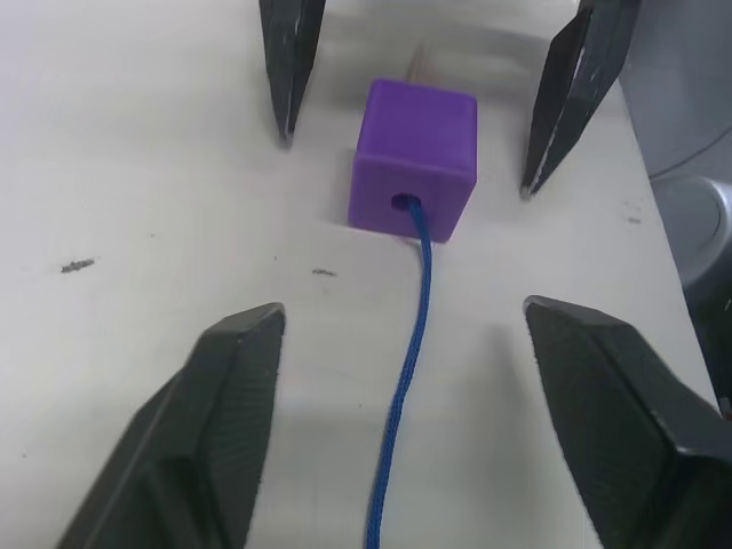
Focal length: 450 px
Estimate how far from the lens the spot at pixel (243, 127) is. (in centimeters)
approx. 14.1 centimeters
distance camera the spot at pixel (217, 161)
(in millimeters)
approx. 134 millimeters
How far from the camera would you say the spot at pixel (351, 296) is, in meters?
approx. 0.117 meters
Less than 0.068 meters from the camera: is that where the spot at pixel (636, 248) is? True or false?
false
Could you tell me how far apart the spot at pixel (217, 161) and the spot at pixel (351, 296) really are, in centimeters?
approx. 5.9 centimeters
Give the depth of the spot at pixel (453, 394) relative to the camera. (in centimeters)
approx. 10.6 centimeters
